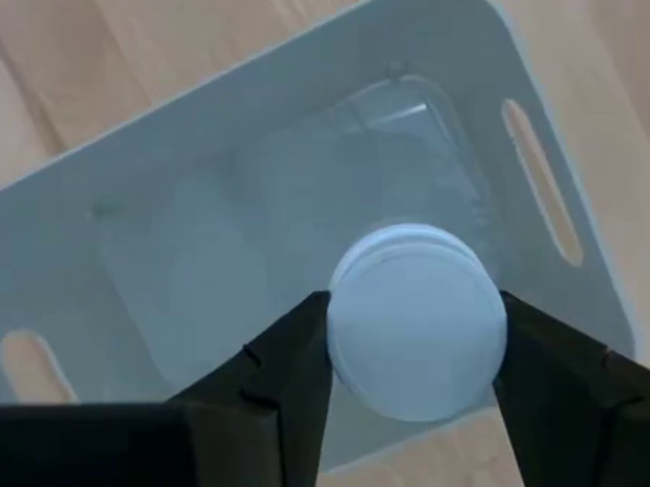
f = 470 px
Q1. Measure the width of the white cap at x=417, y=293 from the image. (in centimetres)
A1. Approx. 3.4 centimetres

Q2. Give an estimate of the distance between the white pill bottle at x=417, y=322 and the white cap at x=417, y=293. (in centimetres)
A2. Approx. 0.5 centimetres

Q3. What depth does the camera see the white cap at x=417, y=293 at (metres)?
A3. Approx. 0.087 metres

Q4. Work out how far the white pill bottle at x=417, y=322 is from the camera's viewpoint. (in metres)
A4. Approx. 0.087 metres

